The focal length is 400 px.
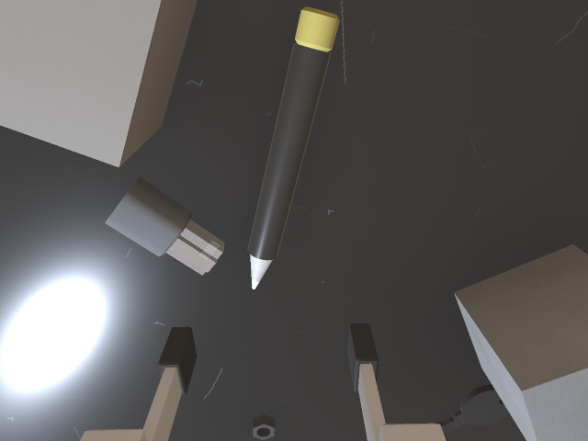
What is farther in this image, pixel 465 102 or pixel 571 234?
pixel 571 234

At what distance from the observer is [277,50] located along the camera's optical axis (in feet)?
0.37

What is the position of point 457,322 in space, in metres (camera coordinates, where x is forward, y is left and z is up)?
(0.163, -0.067, -0.042)

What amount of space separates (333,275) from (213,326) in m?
0.05

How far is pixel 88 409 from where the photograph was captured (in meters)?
0.17

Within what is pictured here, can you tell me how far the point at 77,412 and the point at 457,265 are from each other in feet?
0.57

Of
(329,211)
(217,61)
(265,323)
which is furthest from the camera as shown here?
(265,323)

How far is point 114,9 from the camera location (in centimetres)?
7.3

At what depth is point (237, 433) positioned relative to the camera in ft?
0.61

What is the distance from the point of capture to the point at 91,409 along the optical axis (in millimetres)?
173

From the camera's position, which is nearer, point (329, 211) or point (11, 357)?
point (329, 211)

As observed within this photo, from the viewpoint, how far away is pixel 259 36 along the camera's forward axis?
0.364 feet

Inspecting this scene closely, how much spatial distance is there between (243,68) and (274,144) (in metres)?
0.02

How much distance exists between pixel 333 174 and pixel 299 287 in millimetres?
47

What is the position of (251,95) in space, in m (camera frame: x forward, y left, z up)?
(0.118, 0.013, 0.037)

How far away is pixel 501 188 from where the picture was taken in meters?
0.14

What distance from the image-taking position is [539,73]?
120mm
